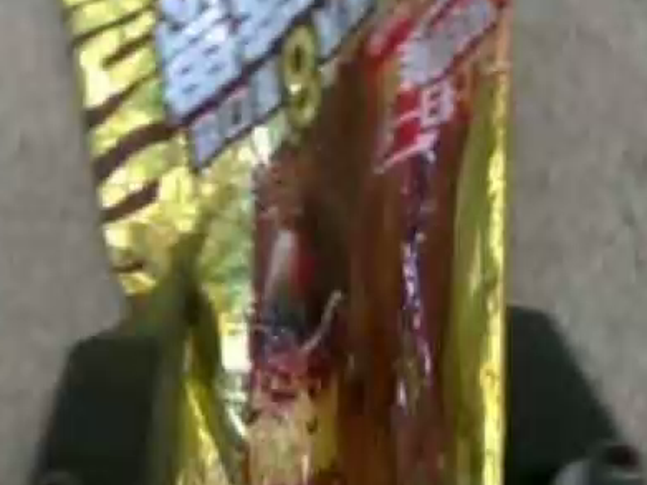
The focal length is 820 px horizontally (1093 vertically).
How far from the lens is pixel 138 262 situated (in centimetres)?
12.7

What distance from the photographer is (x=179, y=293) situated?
0.125 metres

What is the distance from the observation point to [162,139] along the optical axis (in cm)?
12.6

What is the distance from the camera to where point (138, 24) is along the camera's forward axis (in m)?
0.128

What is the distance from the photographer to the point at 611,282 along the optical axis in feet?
0.467

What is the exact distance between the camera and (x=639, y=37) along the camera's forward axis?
0.152m

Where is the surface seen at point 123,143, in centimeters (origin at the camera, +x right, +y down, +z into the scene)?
(-3.2, -1.2, 12.7)

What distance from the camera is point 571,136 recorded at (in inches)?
5.75

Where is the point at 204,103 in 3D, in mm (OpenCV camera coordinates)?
(-19, -16, 125)

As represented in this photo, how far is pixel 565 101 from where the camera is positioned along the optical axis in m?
0.147

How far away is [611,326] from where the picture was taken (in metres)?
0.141
